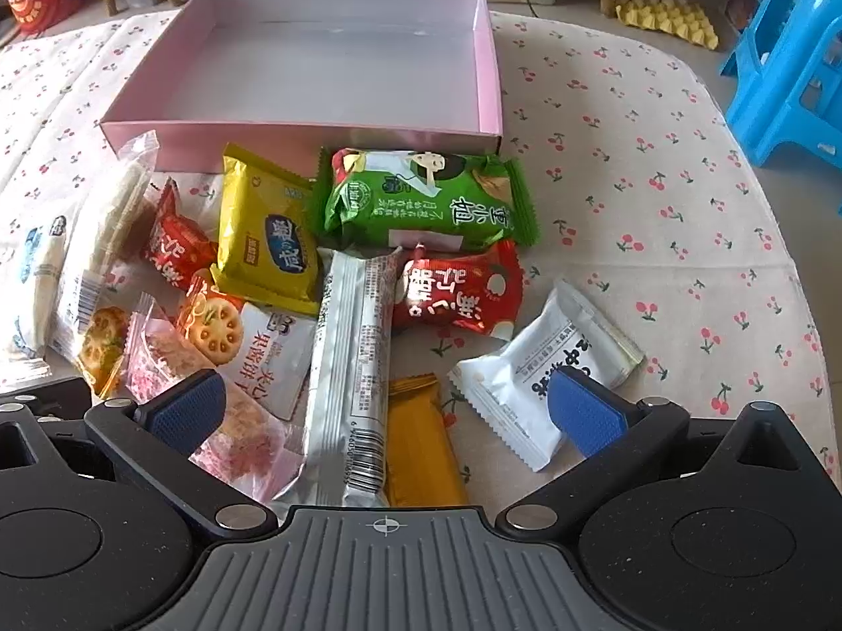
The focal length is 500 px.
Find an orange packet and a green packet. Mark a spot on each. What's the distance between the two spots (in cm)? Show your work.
Orange packet: at (424, 442), depth ≈ 20.5 cm
Green packet: at (427, 200), depth ≈ 24.3 cm
Offset in the image plane ≈ 10.8 cm
Depth offset = 24.3 - 20.5 = 3.8 cm
Total distance = √(offset in the image plane² + depth offset²) = √(10.8² + 3.8²) = 11.4 cm
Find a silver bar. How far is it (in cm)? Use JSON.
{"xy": [354, 379], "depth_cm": 20.1}
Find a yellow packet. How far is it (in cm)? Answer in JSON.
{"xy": [268, 233], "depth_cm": 24.0}
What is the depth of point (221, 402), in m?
0.122
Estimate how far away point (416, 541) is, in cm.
5.3
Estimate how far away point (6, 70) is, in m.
0.422
